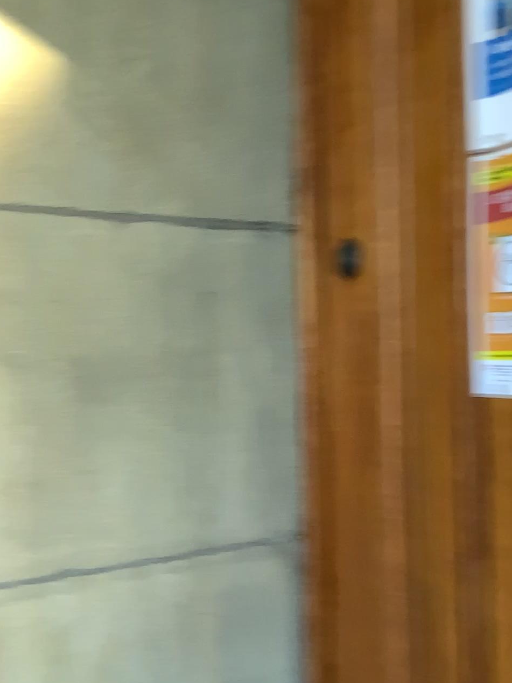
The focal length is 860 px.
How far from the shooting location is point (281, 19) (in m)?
1.39

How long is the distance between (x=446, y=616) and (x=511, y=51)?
731 mm

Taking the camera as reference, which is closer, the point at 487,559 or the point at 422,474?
the point at 487,559

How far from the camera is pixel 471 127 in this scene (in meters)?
1.07

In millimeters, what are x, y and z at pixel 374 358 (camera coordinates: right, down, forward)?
(178, 25, 1287)

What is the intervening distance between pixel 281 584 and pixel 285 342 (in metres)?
0.39

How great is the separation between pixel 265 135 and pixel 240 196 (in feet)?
0.36

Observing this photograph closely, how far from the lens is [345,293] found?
1.34 m

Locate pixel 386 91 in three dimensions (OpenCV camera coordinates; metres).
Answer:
(0.19, -0.37, 1.26)

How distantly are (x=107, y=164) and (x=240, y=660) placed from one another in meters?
0.78

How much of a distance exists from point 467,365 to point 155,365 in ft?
1.51

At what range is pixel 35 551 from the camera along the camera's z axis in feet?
3.86

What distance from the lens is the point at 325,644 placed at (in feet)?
4.54

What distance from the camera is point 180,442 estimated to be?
4.23ft

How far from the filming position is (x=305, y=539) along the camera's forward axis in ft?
4.58

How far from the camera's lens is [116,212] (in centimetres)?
124

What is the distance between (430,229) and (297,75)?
1.31 feet

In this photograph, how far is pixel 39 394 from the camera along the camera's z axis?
1182 mm

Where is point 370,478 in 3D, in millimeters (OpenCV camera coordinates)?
(175, 211, 1309)
